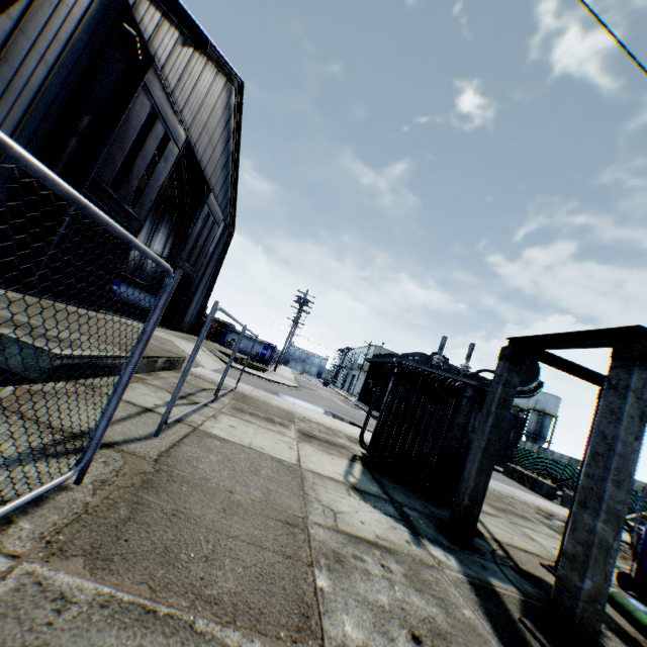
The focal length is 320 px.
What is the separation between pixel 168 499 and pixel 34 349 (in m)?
3.88

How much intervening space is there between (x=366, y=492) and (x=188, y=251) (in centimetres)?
2221

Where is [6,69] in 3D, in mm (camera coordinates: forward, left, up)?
(8570, 8396, 6736)

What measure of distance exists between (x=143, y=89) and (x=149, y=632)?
56.8 feet

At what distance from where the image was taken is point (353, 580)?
319 cm

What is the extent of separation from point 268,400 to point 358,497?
7576 millimetres

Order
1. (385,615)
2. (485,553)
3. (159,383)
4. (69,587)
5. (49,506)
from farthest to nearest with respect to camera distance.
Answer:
(159,383)
(485,553)
(385,615)
(49,506)
(69,587)

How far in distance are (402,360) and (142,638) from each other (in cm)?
789

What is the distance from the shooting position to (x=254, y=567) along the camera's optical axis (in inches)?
111

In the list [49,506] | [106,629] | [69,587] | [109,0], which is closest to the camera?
[106,629]

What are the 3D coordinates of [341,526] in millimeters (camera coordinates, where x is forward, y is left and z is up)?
(4281, -234, -2682)

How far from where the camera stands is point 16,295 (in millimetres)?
10234

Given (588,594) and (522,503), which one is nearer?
(588,594)

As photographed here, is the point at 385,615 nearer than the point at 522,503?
Yes

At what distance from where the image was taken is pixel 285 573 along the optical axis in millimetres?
2898

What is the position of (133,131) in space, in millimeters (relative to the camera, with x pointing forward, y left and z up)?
(13688, 8020, 8106)

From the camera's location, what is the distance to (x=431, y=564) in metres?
4.20

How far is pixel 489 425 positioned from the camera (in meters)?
5.65

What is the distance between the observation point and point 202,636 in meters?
2.01

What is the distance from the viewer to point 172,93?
15.4 meters

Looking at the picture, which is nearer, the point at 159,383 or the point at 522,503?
the point at 159,383

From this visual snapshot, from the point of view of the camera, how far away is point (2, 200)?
9781 millimetres

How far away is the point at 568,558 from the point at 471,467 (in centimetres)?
208
